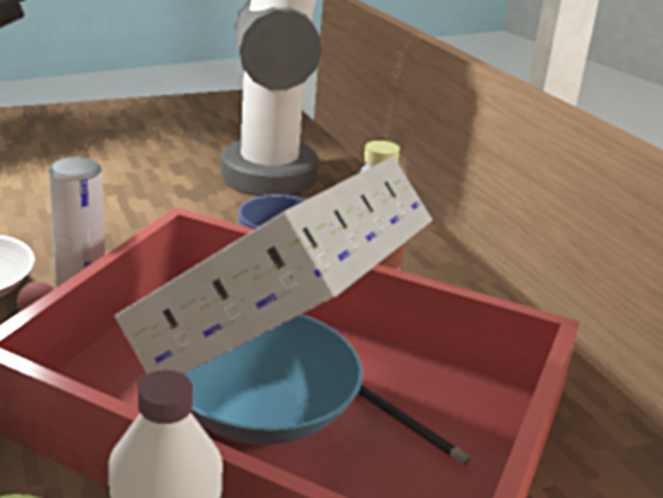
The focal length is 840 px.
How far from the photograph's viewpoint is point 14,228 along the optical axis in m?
0.957

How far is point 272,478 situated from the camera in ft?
1.799

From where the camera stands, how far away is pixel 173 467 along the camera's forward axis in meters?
0.453

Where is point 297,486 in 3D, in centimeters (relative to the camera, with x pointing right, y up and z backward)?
(-2.3, -14.9, -54.5)

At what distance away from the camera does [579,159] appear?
934 millimetres

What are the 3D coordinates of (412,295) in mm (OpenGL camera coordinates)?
(71, -42, -791)

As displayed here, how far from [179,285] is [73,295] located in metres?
0.193

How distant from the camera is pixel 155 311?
588mm

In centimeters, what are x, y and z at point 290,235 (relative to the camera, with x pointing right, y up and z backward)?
(-2.6, 0.8, -53.0)

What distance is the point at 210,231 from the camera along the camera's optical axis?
85.4 centimetres

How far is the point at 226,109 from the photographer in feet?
4.514

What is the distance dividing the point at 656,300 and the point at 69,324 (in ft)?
1.811

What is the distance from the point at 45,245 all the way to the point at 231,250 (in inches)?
18.08

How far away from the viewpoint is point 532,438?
24.12 inches

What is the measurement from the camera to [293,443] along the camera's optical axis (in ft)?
2.248
